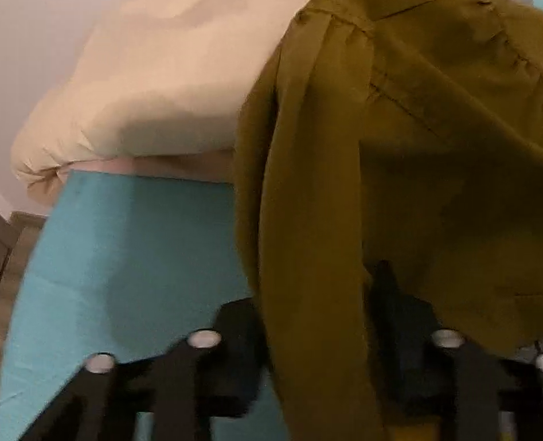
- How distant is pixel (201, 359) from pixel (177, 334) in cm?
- The actual distance between pixel (177, 334) and pixel (201, 359) is close to 9.7 centimetres.
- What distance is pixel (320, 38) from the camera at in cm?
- Pixel (320, 38) has a depth from the camera of 11.4 centimetres.
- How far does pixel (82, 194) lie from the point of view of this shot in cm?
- The camera depth at pixel (82, 194) is 21.5 centimetres.
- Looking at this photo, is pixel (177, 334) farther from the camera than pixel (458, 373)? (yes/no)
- Yes
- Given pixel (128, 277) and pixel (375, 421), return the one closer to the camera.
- In this photo, of pixel (128, 277) and pixel (375, 421), the one closer to the camera is pixel (375, 421).
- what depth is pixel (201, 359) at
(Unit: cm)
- Relative to the camera, pixel (201, 359) sits at a depth of 7.8 centimetres.
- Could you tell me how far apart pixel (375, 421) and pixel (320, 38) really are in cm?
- Pixel (320, 38) lies at a distance from pixel (375, 421) of about 12.6 centimetres.
